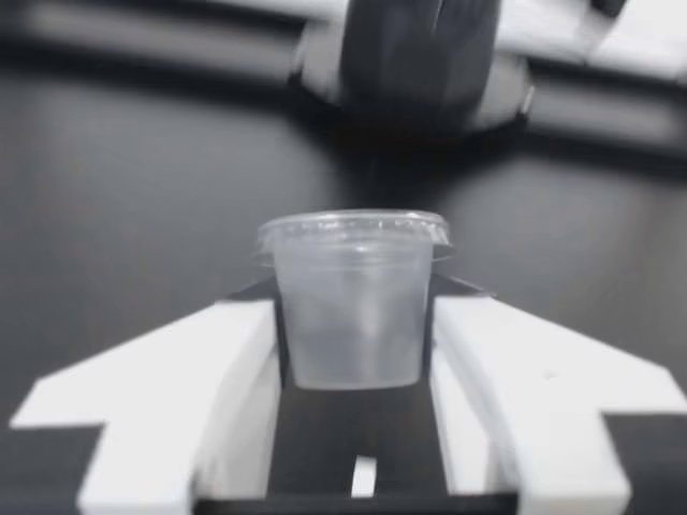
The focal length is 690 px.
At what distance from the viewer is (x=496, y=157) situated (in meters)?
0.512

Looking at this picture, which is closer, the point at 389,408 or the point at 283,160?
the point at 389,408

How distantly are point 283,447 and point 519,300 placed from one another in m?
0.159

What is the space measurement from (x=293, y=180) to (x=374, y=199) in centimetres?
5.4

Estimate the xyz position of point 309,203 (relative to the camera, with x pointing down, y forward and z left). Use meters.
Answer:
(-0.032, 0.429, 0.035)

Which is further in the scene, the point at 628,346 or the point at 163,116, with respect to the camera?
the point at 163,116

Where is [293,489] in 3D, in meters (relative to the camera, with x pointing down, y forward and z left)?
(0.095, 0.275, 0.029)

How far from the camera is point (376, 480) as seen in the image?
0.282m

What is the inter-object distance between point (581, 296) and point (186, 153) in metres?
0.267

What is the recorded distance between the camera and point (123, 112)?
0.491 meters

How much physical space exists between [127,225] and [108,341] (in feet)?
0.298

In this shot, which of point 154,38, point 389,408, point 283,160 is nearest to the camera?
point 389,408

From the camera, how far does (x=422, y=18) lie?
0.447 meters

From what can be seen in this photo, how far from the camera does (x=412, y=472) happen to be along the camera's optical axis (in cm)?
28.9

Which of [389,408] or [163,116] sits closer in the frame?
[389,408]

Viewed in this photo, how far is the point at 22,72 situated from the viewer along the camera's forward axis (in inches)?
20.32

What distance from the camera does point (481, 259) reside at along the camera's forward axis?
1.336ft

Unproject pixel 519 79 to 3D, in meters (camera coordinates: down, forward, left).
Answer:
(-0.142, 0.557, -0.125)

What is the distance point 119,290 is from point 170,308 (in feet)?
0.095

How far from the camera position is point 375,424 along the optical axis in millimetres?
307

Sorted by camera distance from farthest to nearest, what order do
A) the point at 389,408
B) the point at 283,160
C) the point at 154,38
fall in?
1. the point at 154,38
2. the point at 283,160
3. the point at 389,408

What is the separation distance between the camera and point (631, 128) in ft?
1.963

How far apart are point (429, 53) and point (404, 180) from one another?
0.088 meters
